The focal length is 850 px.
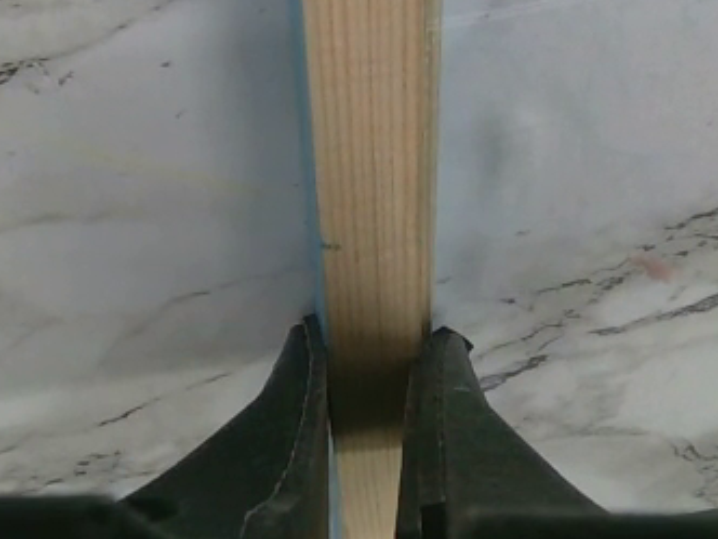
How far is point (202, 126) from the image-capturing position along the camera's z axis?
0.402 feet

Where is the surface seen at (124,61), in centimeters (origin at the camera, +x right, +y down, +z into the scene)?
(-3.1, -2.8, 11.4)

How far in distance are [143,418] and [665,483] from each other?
126 mm

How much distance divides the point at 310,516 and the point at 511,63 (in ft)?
0.233

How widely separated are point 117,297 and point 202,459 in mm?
57

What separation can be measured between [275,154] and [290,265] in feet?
0.071

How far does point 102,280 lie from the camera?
0.138 meters

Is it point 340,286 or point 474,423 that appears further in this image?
point 340,286

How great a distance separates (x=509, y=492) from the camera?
0.258 feet

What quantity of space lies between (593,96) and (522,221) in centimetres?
2.5

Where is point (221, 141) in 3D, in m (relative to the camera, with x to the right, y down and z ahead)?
(-0.020, -0.019, 0.125)

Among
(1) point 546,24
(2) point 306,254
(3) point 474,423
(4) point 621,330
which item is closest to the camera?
(3) point 474,423

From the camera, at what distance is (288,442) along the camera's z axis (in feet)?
0.310

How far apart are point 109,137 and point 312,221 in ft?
0.101

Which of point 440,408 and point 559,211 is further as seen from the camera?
point 559,211

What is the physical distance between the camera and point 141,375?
15.3 centimetres

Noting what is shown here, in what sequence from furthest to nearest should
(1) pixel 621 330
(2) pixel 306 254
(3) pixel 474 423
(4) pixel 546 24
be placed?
(1) pixel 621 330 > (2) pixel 306 254 > (4) pixel 546 24 > (3) pixel 474 423

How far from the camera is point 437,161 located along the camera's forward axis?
0.427ft

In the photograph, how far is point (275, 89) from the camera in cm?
12.0

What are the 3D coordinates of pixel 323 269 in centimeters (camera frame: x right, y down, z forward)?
(-0.5, 0.0, 12.3)

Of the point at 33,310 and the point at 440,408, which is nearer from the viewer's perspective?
the point at 440,408

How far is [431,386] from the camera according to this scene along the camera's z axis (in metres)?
0.112

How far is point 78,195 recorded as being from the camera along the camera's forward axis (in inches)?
4.99
